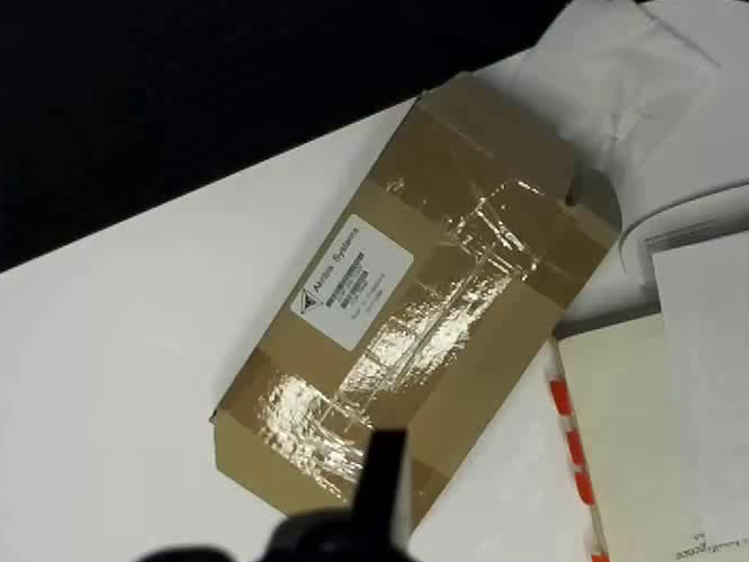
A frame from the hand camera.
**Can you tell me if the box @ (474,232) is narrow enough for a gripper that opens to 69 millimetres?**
no

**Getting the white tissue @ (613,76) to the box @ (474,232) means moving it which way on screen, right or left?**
left

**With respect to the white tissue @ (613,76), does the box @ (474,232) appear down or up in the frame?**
down

